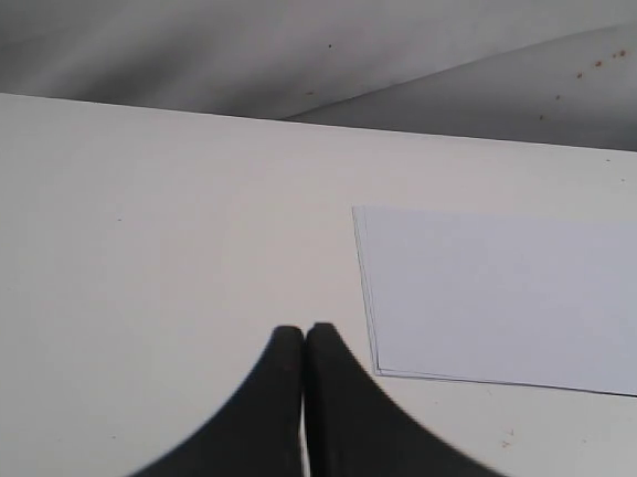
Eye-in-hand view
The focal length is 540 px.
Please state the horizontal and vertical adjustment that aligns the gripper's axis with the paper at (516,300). right: 16.5 cm / down: 11.9 cm
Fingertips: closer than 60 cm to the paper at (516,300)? yes
